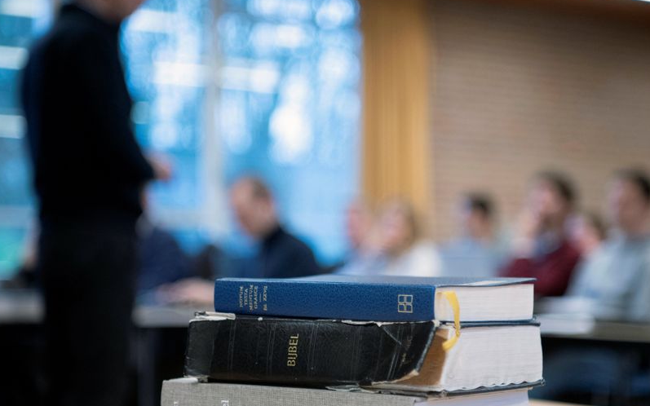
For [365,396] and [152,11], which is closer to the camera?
[365,396]

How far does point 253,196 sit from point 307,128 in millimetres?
3536

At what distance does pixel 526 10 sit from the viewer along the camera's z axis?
9300 millimetres

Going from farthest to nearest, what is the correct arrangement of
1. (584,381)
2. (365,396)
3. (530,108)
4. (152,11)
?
(530,108)
(152,11)
(584,381)
(365,396)

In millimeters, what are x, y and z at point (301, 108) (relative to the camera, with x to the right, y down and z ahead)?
(-191, -769, 8206)

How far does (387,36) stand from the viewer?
27.6ft

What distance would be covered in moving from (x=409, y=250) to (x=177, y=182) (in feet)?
8.34

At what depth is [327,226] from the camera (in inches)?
326

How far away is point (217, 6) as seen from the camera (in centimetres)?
787

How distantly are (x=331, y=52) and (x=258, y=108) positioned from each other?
2.69 ft

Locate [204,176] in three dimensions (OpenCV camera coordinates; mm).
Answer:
(-921, -202, 7749)

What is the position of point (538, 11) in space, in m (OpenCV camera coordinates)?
(1.98, -1.77, 9.37)

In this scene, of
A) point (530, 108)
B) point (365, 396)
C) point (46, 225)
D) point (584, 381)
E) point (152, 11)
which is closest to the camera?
point (365, 396)

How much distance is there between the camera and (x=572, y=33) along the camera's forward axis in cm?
960

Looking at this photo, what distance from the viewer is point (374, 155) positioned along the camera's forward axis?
27.1ft

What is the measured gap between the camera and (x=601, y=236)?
273 inches

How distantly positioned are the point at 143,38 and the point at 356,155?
2.00 m

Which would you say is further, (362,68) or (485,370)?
(362,68)

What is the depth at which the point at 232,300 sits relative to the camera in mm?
985

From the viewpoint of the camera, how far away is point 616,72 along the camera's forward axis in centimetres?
987

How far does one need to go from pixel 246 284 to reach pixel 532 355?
28 cm

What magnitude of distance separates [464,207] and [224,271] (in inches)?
76.7
